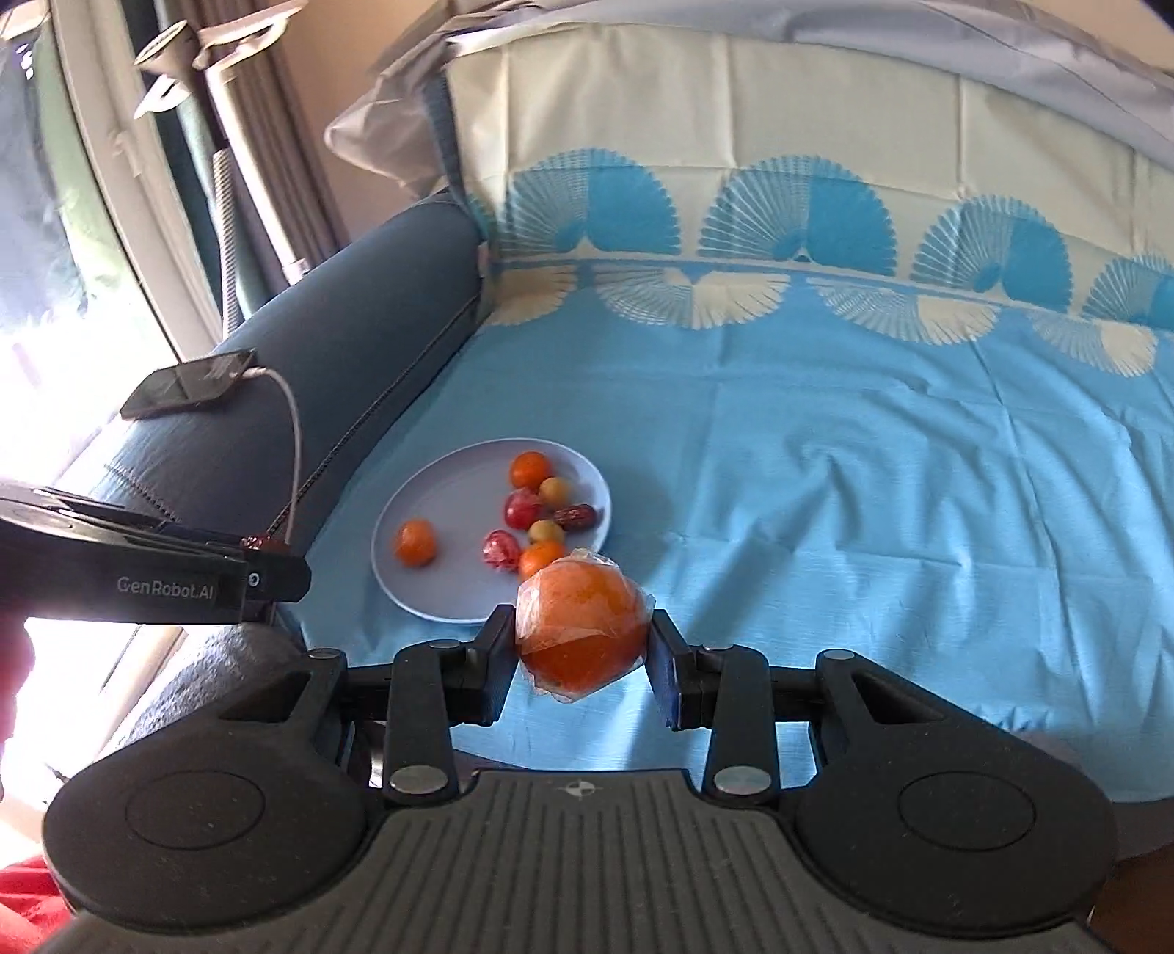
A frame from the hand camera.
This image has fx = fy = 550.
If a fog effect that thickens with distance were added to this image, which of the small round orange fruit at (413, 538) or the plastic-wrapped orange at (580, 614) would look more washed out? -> the small round orange fruit
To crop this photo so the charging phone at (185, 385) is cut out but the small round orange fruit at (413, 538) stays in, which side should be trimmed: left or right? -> left
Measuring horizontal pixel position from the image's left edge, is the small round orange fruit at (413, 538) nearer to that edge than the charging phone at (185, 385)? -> no
